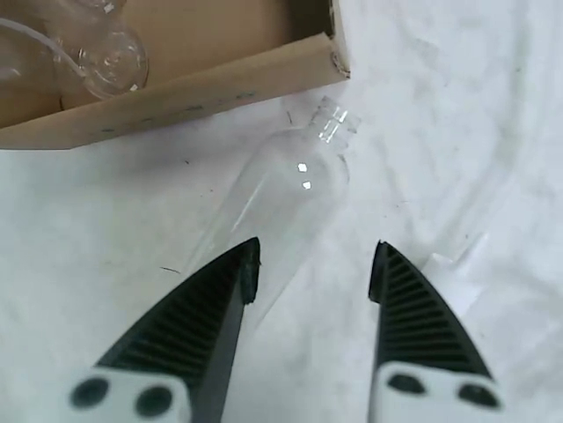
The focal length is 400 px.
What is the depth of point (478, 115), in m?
0.163
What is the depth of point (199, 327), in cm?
9.7
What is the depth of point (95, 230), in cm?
21.5
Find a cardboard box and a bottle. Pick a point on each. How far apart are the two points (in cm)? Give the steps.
Cardboard box: pixel (223, 55), depth ~ 18.8 cm
Bottle: pixel (286, 194), depth ~ 18.6 cm
Difference in the image plane ~ 7.2 cm
Depth difference = 18.8 - 18.6 = 0.2 cm
Total distance = sqrt(difference in the image plane**2 + depth difference**2) = sqrt(7.2**2 + 0.2**2) = 7.2 cm
